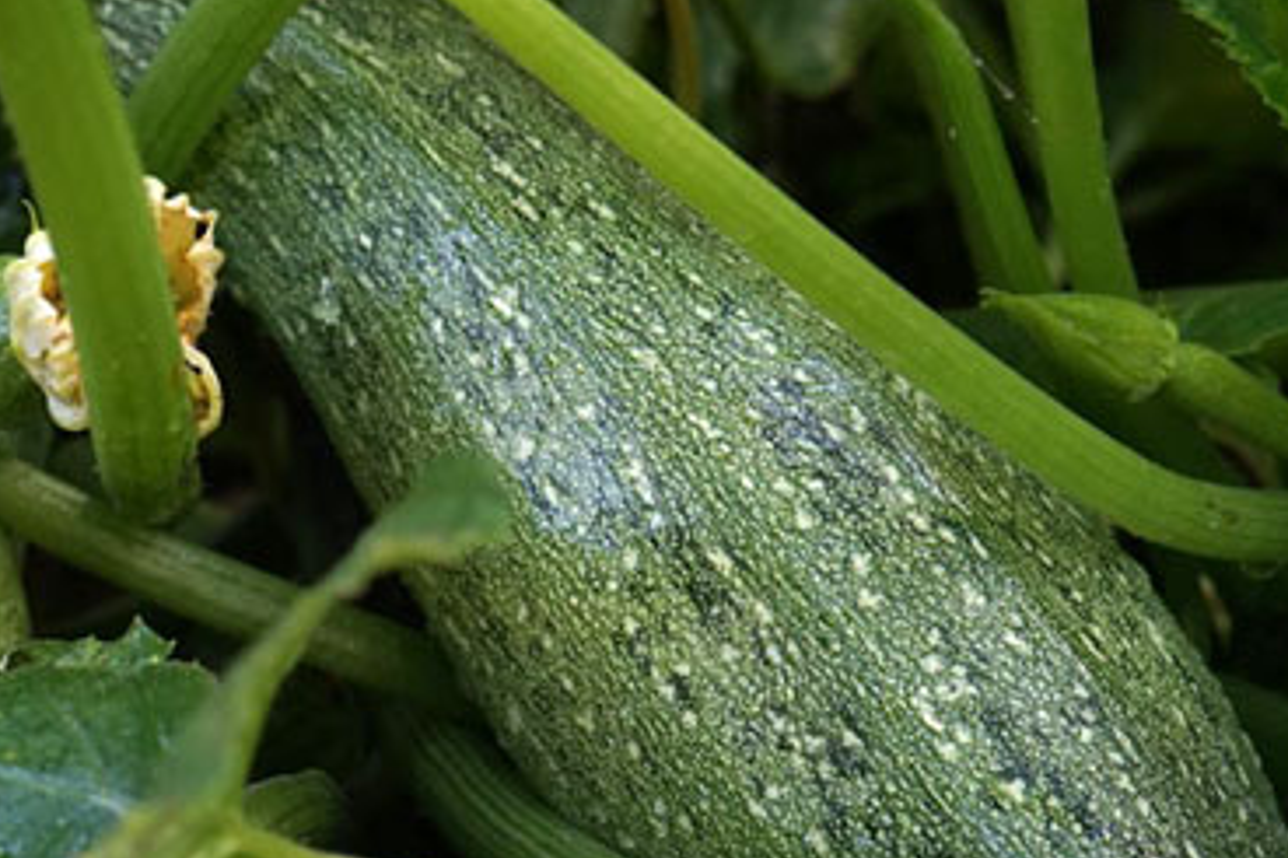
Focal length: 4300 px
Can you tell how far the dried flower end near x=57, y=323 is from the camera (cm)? That's 71.7 cm.
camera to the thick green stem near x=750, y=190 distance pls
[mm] I'd say 677 mm.
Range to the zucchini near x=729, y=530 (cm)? Its depth is about 71.0 cm.
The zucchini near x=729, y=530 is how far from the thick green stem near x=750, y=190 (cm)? Somewhere around 6.3 cm.
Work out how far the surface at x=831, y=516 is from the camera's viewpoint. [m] Maybe 0.712 m.
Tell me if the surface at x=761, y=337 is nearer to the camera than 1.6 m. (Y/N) Y
